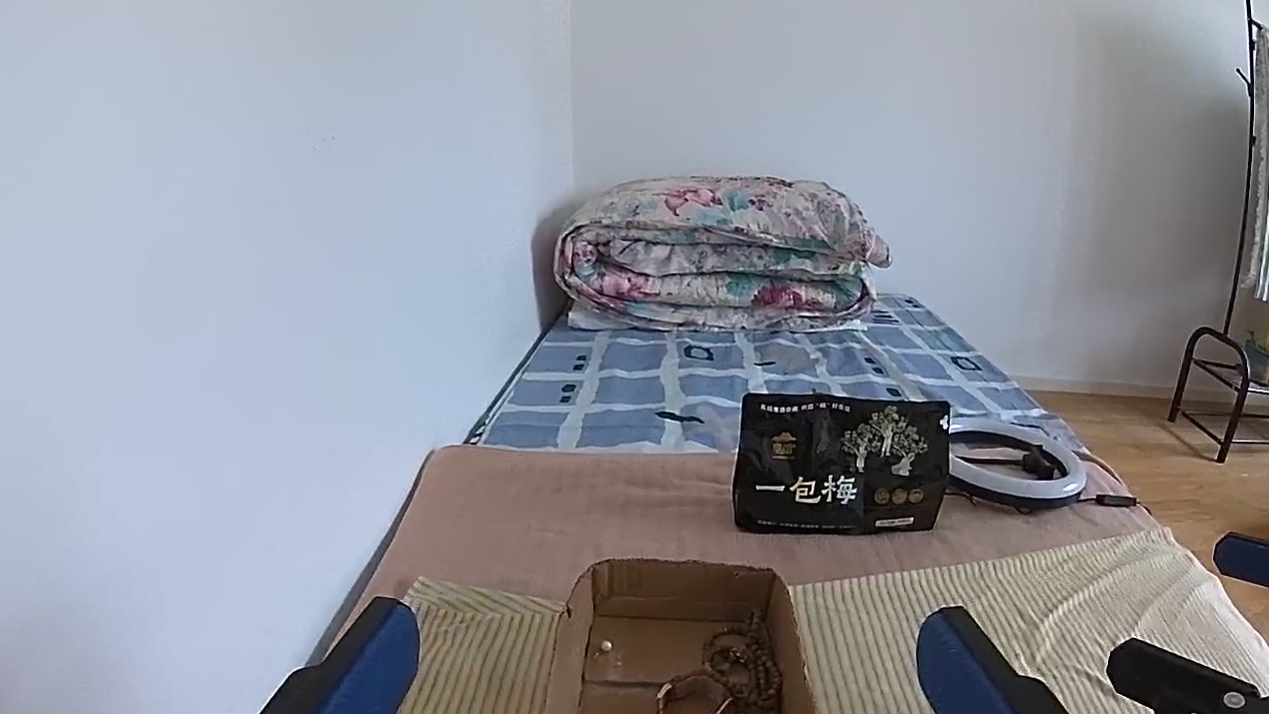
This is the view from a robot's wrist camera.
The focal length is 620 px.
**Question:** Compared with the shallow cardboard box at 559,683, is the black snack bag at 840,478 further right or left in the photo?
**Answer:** right

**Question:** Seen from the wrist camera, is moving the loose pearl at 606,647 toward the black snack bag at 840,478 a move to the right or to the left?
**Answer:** right

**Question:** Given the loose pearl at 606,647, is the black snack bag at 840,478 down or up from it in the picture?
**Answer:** up

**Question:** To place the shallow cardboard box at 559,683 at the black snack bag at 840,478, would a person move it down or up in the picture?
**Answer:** up

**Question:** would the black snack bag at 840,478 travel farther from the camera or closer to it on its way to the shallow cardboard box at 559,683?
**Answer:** closer

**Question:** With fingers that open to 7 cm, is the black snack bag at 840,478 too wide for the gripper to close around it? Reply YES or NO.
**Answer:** YES

